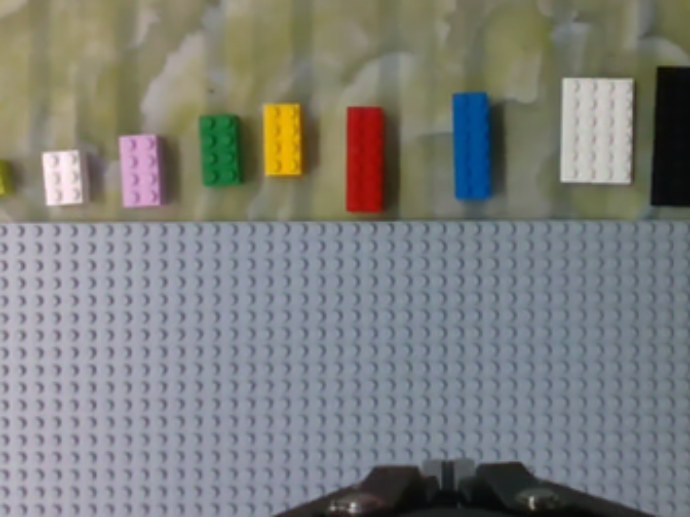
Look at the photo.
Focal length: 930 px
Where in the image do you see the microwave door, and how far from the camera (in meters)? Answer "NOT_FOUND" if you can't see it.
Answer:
NOT_FOUND
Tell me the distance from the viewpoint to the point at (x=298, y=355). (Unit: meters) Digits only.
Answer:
0.430
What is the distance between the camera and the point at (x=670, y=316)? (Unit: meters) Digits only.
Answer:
0.407
